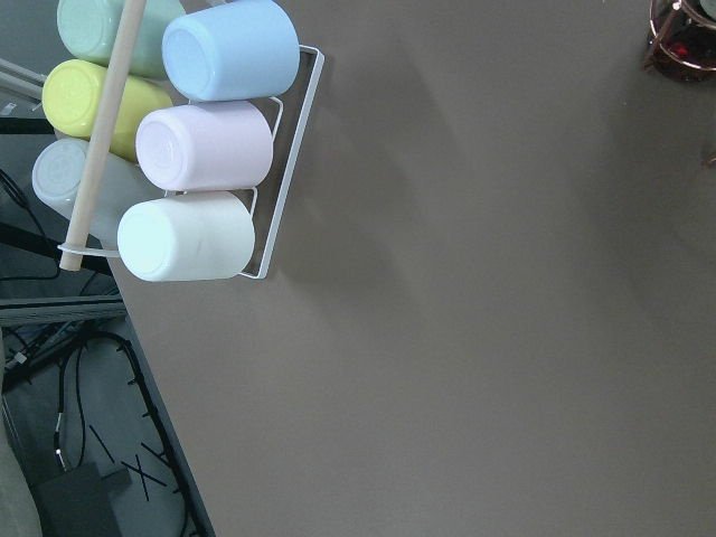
distance camera to the point at (151,31) (centimetres): 42.1
estimated depth of the point at (195,195) (centimetres): 40.2
sensor-to-point at (179,510) distance (centimetres): 141.3
nearer of the point at (640,171) and the point at (45,371): point at (640,171)
measured depth of the point at (391,503) (centimetres): 48.2
the point at (508,226) distance from lens (centimetres): 44.9
